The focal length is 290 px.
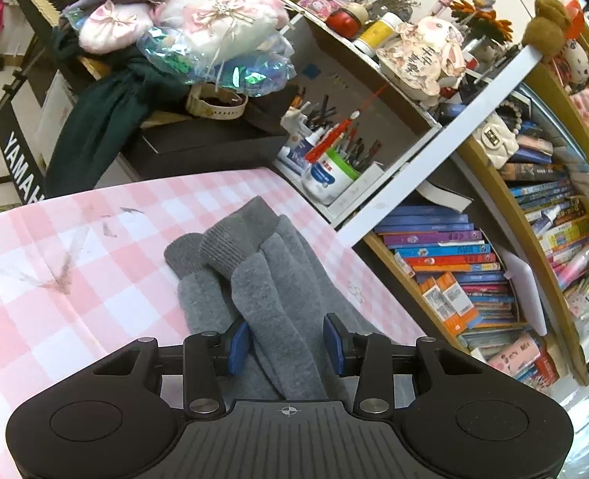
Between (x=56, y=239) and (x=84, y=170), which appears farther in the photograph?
(x=84, y=170)

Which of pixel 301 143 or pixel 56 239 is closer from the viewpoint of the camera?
pixel 56 239

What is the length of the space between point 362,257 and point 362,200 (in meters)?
0.121

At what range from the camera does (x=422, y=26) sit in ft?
1.321

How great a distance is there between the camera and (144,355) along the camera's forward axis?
78 millimetres

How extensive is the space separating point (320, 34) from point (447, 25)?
0.308 m

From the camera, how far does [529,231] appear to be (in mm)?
456

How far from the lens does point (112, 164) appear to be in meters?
0.272

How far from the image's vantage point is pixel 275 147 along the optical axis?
51.7 centimetres

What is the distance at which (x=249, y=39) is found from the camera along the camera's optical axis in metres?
0.310

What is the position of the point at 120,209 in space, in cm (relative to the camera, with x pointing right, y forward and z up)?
(-12.5, 18.0, 2.3)

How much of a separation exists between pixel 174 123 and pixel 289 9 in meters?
0.454

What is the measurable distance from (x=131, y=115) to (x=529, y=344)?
2.862 feet

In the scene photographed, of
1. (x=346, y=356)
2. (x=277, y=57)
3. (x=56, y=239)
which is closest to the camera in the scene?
(x=346, y=356)

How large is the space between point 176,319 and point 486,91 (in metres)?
0.592

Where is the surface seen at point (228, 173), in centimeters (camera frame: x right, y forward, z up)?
(-8.6, 37.0, 8.7)

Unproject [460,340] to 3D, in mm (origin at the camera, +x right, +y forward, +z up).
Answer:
(404, 588, -239)

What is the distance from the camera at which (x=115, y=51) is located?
23.8 centimetres

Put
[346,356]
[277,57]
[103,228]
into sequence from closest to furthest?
[346,356] < [103,228] < [277,57]

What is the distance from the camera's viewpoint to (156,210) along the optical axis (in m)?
0.212

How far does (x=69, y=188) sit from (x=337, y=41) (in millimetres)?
579

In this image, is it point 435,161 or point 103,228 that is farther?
point 435,161

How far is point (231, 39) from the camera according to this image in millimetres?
284
